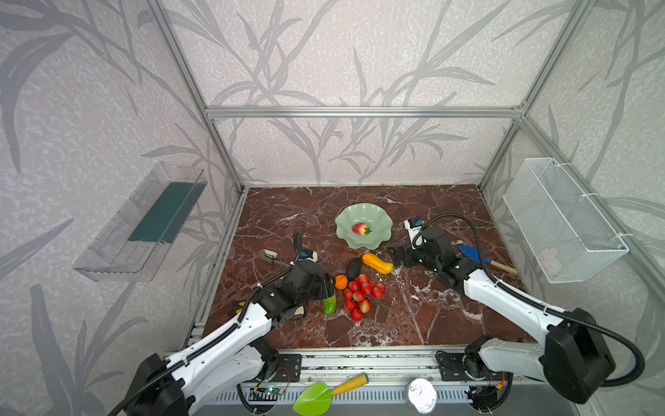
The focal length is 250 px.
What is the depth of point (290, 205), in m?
1.170
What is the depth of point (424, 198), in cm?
120.2
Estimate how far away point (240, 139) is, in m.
1.073
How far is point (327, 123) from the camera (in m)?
1.028
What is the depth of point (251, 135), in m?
1.059
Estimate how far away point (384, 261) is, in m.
0.969
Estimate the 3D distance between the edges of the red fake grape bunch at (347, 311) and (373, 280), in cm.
13.3
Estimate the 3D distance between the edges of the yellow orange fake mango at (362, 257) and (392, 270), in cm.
11.9
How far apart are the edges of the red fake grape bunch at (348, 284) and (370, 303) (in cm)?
9.8
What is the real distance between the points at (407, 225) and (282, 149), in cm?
65.7
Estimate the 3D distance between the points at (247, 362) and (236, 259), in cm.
46.9
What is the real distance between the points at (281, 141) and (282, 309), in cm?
74.3
